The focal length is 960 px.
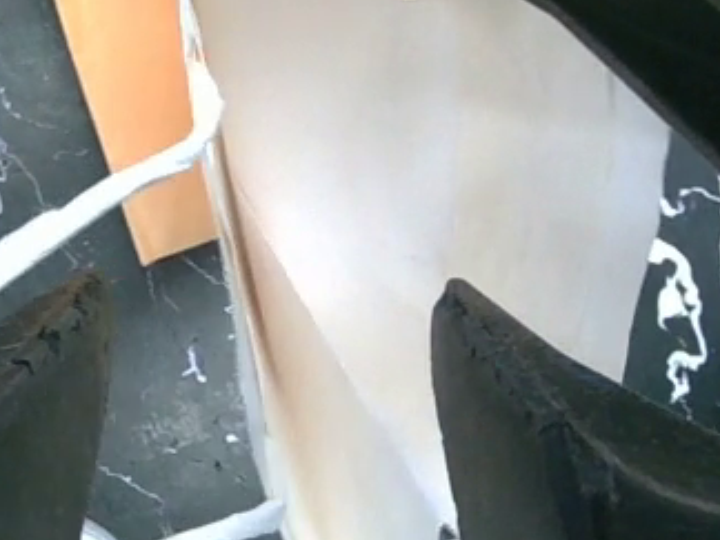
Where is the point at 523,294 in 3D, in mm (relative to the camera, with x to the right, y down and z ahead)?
(32, 4, 197)

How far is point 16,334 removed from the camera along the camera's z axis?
0.12 meters

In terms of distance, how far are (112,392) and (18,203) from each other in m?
0.09

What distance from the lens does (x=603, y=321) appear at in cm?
19.8

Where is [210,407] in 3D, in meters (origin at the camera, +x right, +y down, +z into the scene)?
(-0.064, 0.057, 0.408)

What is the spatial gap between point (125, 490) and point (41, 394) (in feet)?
1.02

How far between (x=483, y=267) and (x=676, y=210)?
0.957 feet

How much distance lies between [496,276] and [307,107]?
52mm

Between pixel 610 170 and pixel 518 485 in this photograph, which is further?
pixel 610 170

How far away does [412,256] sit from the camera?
0.19 meters

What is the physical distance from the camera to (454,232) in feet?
0.64

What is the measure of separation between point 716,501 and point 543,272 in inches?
5.09

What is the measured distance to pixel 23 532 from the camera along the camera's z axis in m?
0.10

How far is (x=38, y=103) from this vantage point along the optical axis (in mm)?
379

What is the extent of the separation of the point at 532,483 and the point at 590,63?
10.6 centimetres

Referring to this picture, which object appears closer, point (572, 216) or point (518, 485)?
point (518, 485)

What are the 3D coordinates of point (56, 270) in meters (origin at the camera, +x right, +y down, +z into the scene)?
(-0.124, 0.000, 0.386)

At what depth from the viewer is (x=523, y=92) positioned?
0.600 ft

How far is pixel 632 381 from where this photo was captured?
46.1 cm

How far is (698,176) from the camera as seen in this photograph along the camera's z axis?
0.46 metres
